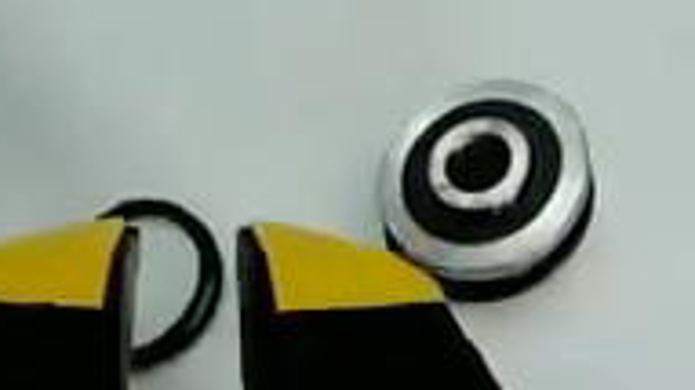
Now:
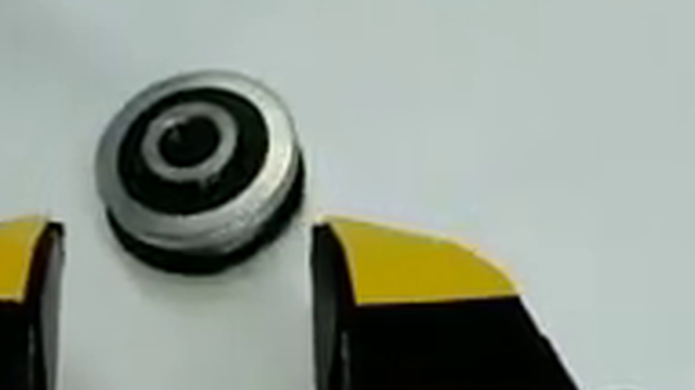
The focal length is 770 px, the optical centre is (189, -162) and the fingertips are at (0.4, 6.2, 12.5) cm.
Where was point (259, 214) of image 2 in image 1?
[557, 233]
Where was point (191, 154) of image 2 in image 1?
[482, 177]
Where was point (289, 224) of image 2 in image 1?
[580, 238]
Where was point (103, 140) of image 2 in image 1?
[381, 170]
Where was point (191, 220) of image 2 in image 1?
[488, 248]
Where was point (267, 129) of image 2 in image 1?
[559, 141]
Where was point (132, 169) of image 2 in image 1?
[419, 199]
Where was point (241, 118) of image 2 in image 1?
[531, 131]
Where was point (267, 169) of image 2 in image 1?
[563, 185]
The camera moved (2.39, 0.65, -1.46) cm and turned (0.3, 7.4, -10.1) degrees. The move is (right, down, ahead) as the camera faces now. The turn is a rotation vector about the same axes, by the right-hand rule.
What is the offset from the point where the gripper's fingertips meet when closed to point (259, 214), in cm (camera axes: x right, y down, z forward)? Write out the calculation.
Same point in image 1: (557, 233)
Lens distortion: too large to triangulate
Depth by eye ≈ 13.2 cm
Right of the camera ≈ 1.3 cm
Down from the camera ≈ 7.0 cm
Offset = (right, down, depth) − fingertips = (1.3, 7.0, 13.2) − (0.4, 6.2, 12.5) = (0.9, 0.8, 0.7) cm
Between the fingers? maybe
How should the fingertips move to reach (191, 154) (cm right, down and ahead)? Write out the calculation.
Same point in image 1: (482, 177)
Lens distortion: too large to triangulate
Depth by eye ≈ 14.3 cm
Right of the camera ≈ 0.0 cm
Down from the camera ≈ 6.2 cm
Offset = (right, down, depth) − fingertips = (0.0, 6.2, 14.3) − (0.4, 6.2, 12.5) = (-0.4, 0.0, 1.8) cm
Between the fingers? no
